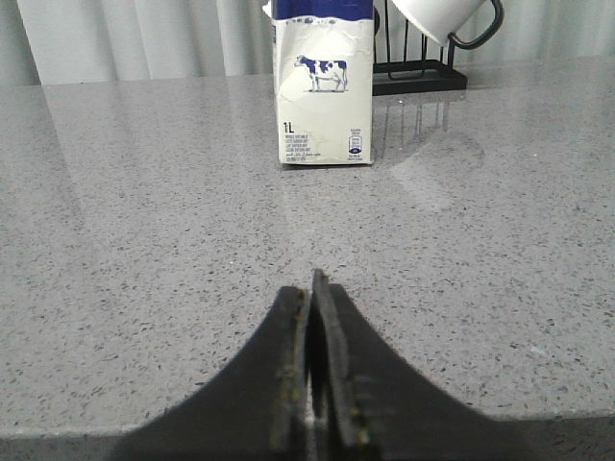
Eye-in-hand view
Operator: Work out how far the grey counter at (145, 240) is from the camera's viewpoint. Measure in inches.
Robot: The grey counter at (145, 240) has a depth from the camera of 11.8 inches.
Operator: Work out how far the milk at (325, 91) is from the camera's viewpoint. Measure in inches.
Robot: The milk at (325, 91) has a depth from the camera of 13.9 inches.
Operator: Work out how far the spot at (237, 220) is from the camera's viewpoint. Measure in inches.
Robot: The spot at (237, 220) has a depth from the camera of 12.4 inches.
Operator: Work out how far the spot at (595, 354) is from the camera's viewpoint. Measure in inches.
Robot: The spot at (595, 354) has a depth from the camera of 7.6 inches.
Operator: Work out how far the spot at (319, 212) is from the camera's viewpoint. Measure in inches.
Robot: The spot at (319, 212) has a depth from the camera of 12.5 inches.
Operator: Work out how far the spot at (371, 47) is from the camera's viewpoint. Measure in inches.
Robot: The spot at (371, 47) has a depth from the camera of 13.5 inches.
